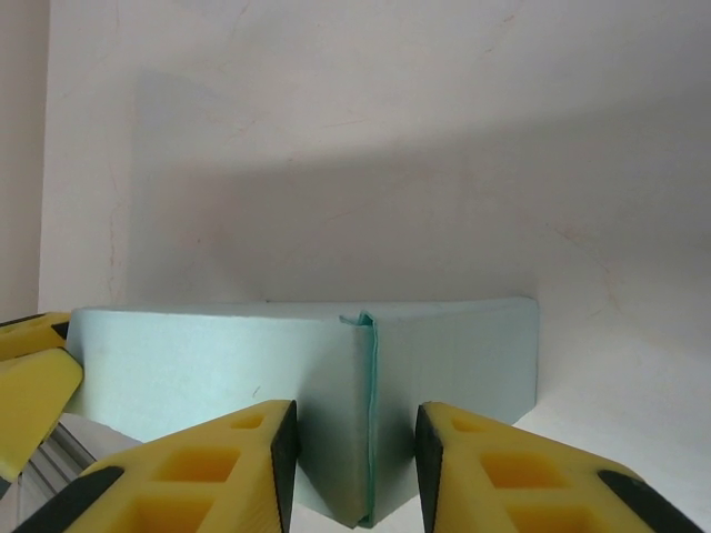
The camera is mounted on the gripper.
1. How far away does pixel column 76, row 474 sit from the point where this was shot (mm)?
441 mm
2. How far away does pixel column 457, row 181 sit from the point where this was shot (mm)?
179 mm
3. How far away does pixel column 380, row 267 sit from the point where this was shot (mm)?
203 mm
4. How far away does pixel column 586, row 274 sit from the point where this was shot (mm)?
149 mm
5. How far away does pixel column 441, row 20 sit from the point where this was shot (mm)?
183 mm
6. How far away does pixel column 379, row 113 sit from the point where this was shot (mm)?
203 mm
